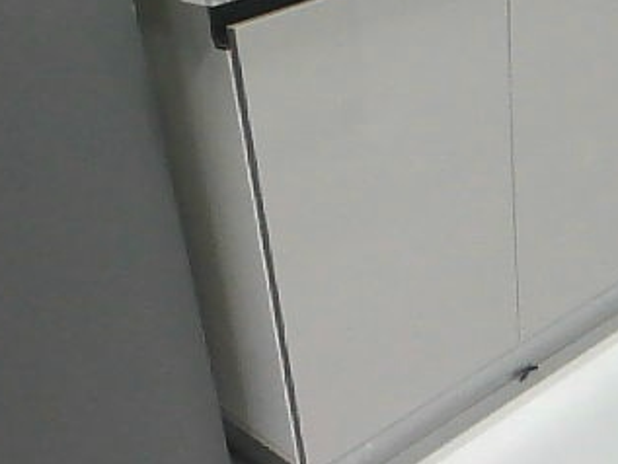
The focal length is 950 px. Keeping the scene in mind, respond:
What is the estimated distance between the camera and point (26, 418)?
0.890 meters

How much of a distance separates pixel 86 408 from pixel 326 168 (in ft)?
1.518

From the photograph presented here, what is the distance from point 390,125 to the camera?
129.1 centimetres

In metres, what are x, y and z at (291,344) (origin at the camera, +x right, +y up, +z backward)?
(-0.023, -0.148, -1.248)

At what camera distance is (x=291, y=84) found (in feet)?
3.838

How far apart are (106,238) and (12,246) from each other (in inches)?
4.15

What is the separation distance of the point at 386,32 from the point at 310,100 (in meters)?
0.144

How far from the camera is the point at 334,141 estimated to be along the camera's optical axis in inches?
48.60

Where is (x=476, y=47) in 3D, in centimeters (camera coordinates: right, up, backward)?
(23.2, 25.5, -135.9)

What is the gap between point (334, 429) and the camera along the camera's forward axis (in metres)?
1.315

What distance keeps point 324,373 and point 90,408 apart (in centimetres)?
42.0

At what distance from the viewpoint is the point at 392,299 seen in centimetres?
134.7

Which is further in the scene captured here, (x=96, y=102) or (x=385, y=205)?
(x=385, y=205)

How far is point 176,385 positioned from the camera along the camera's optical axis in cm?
102.5

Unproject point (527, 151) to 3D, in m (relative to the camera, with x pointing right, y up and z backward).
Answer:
(0.324, 0.120, -1.450)

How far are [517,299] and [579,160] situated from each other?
238mm

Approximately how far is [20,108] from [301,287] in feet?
1.648

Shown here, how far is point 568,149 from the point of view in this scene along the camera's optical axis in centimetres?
151.2

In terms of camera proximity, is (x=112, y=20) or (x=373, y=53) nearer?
(x=112, y=20)

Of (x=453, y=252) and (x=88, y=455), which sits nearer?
(x=88, y=455)

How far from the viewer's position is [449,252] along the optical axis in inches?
55.26
